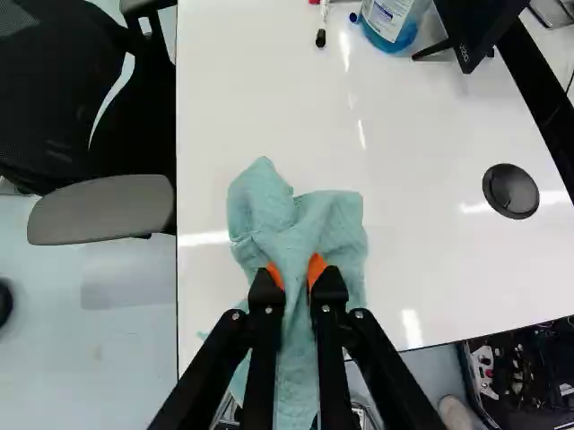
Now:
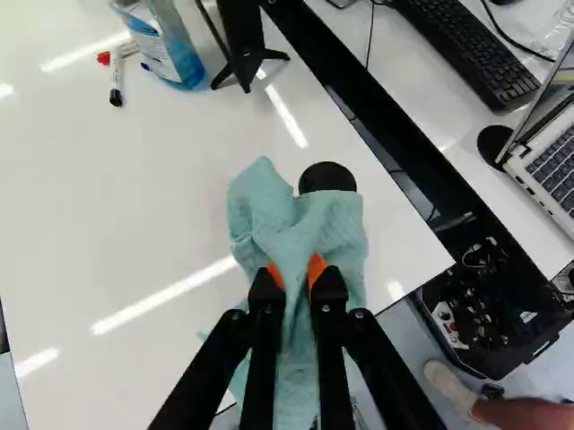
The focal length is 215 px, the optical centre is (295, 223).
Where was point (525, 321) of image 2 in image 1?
[562, 393]
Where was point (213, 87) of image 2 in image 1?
[413, 59]
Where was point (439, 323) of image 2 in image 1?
[475, 365]
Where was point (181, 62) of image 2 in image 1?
[408, 25]
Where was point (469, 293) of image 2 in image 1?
[520, 348]
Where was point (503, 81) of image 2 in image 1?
out of view
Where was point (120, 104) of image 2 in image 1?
[323, 47]
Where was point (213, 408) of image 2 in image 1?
on the gripper
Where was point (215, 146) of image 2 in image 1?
[407, 115]
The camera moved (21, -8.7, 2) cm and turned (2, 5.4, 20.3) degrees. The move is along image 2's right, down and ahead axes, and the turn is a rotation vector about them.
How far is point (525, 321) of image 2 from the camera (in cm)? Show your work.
Match in image 1: (562, 393)
Lens distortion: too large to triangulate
Depth by eye ~ 80.3 cm
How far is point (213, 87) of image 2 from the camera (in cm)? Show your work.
Match in image 1: (413, 59)
Lens distortion: small
With the camera's turn undone = (413, 59) rotated by (-2, -5.4, -20.3) degrees = (328, 50)
Shift in x = 328 - 213 = 115 px
Pixels from centre = 328 - 295 = 33 px
Depth = (focal length * move right - pixels from centre * move ahead) / shift = (215 * 21 - 33 * 2) / 115 = (4515 - 66) / 115 = 4449 / 115 = 38.7 cm
